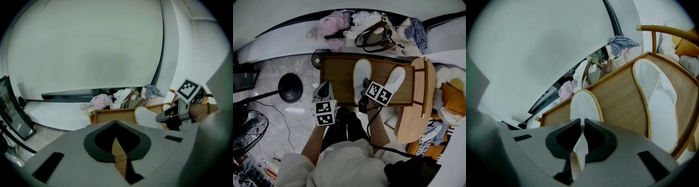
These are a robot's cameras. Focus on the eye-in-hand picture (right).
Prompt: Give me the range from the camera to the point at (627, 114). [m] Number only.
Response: 0.109

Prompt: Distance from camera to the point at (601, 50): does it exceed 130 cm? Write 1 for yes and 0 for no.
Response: 0

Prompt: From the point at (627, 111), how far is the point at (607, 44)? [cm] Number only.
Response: 67.8

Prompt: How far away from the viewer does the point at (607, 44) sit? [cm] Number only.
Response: 45.5

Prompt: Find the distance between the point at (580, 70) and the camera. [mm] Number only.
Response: 475

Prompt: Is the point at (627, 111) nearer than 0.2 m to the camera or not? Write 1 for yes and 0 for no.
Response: 1

